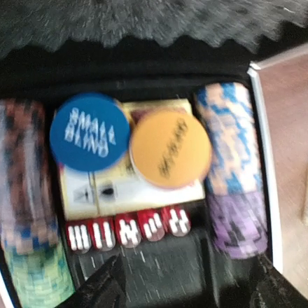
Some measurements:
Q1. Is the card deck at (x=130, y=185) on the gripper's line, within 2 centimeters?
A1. No.

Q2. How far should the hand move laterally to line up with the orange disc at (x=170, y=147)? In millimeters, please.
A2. Left 10 millimeters.

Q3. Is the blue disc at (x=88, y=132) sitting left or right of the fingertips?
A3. Left.

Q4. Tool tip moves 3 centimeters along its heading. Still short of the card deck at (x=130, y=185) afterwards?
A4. Yes.

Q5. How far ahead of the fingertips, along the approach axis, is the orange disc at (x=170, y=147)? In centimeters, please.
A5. 6.3 centimeters.

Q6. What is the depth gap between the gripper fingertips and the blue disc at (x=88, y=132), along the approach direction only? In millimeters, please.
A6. 56 millimeters.

